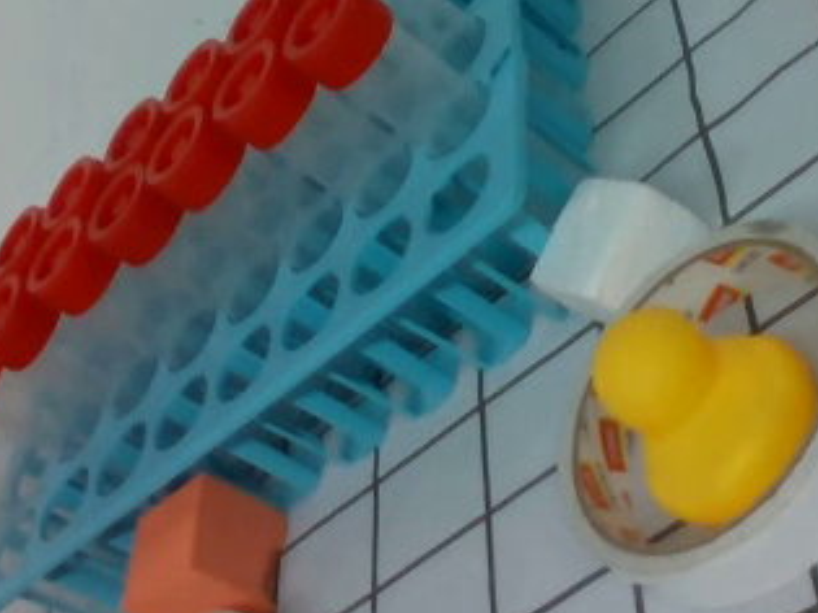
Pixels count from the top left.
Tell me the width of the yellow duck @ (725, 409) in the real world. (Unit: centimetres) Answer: Somewhere near 4.3 centimetres.
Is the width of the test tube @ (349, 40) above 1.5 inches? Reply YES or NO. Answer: NO
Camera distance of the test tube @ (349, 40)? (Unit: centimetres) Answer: That's 39.8 centimetres.
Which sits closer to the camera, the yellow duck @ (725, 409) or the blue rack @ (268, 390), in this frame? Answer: the yellow duck
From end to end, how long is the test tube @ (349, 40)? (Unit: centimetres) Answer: close to 5.6 centimetres
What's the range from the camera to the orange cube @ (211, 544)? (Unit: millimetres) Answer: Estimated at 433 millimetres.
